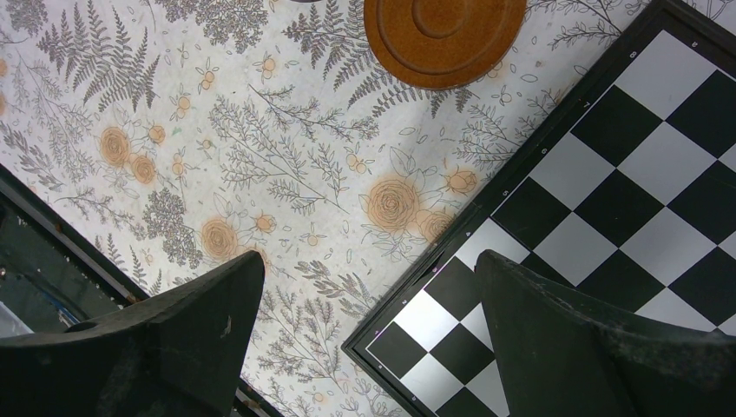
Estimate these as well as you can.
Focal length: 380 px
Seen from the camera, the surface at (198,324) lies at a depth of 9 cm.
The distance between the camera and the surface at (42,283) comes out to 43 cm.
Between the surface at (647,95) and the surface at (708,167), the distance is 5 cm.
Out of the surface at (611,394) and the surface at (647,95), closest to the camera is the surface at (611,394).
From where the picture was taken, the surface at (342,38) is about 29 cm away.
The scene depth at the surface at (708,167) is 21 cm.
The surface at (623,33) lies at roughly 22 cm from the camera.
